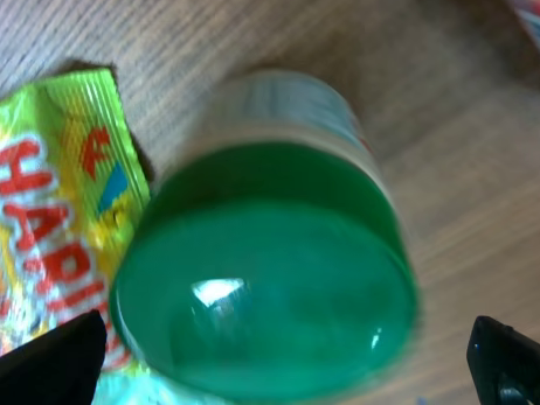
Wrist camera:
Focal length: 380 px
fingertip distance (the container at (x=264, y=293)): 3 cm
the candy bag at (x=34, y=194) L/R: Left
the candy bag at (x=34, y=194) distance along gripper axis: 5 cm
